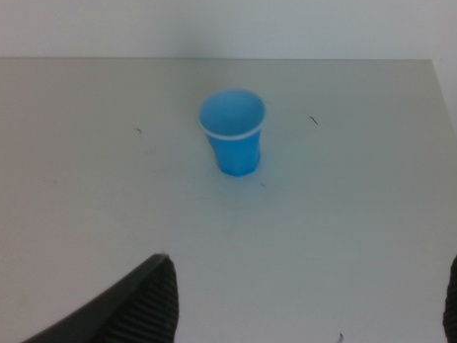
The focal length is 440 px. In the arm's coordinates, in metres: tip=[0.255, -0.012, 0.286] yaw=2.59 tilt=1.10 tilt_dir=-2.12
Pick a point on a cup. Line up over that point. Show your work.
Cup: at (232, 112)
Going straight down, the gripper lands: below the picture
Error right in the picture ≈ -0.069 m
Error up in the picture ≈ 0.304 m
Picture right, in the arm's axes = (cos(yaw), sin(yaw)) = (cos(2.59), sin(2.59)) = (-0.852, 0.524)
Picture up, in the arm's axes = (-sin(yaw), cos(yaw)) = (-0.524, -0.852)
Move = error right * picture right + error up * picture up = -0.069 * (-0.852, 0.524) + 0.304 * (-0.524, -0.852) = (-0.101, -0.295) m
New position = tip + move = (0.255, -0.012) + (-0.101, -0.295) = (0.154, -0.307) m
Length of the move = sqrt((-0.101)^2 + (-0.295)^2) = 0.312 m
Already lined up (within 0.02 m)? 0.312 >= 0.02, so no
